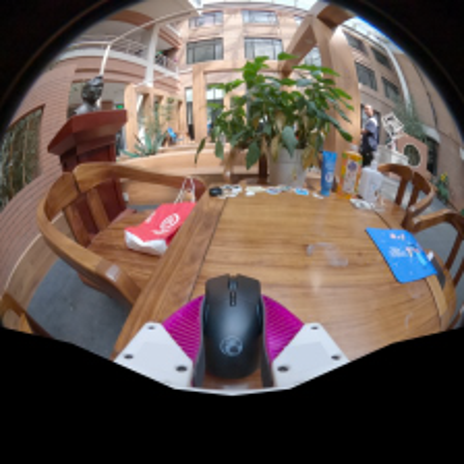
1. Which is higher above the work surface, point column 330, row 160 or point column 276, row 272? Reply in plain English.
It's point column 330, row 160.
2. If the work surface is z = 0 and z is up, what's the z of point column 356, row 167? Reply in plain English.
Its height is 12.5 centimeters.
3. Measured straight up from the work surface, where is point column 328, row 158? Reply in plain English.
Its height is 13.5 centimeters.
